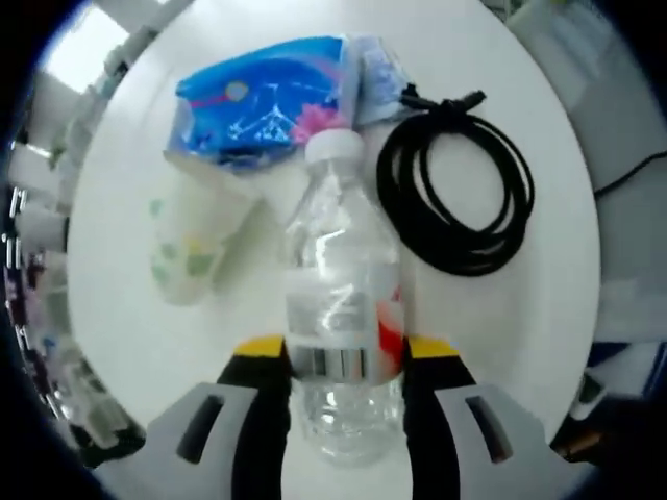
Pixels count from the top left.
<question>Where along the depth axis is the blue tissue pack seen at <267, 99>, counting from the camera?</question>
<answer>Approximately 120 mm</answer>
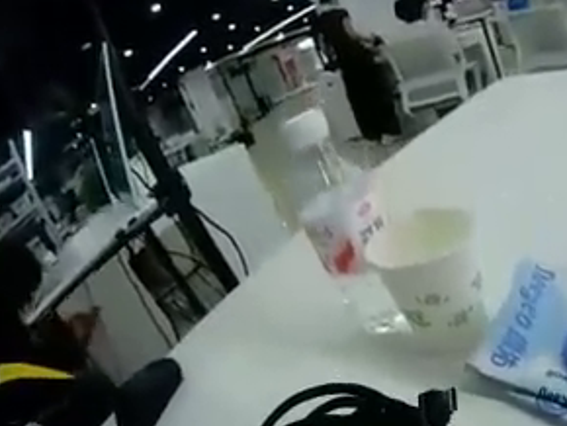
<question>Where along the depth axis is pixel <521, 18>, counting from the camera?</question>
<answer>Approximately 2034 mm</answer>
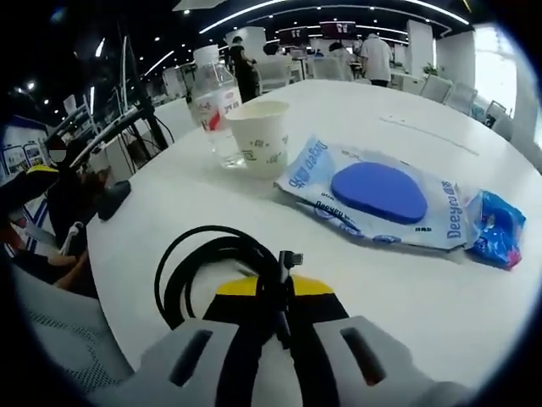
<question>Where along the depth axis is the white paper cup seen at <259, 137>, counting from the camera?</question>
<answer>Approximately 180 mm</answer>
